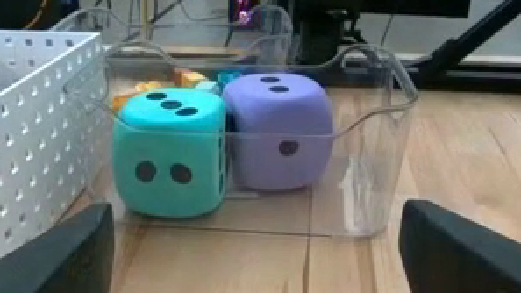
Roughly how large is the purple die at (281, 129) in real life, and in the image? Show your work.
Actual size ≈ 9.8 cm
Opposite edges: (273, 75), (290, 188)
Size in pixels = sqrt((290 - 273)^2 + (188 - 75)^2) = 114 px
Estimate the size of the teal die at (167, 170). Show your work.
Actual size ≈ 10.3 cm
Opposite edges: (166, 216), (169, 88)
Size in pixels = sqrt((169 - 166)^2 + (216 - 88)^2) = 128 px
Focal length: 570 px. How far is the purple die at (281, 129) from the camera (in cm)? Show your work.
Distance from the camera = focal length * actual size / size in pixels = 570 * 9.8 / 114 = 49.0 cm
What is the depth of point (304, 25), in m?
0.717
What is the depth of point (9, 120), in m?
0.364
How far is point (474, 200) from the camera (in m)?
0.462
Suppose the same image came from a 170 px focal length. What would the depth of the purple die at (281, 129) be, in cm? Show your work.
Distance from the camera = focal length * actual size / size in pixels = 170 * 9.8 / 114 = 14.6 cm
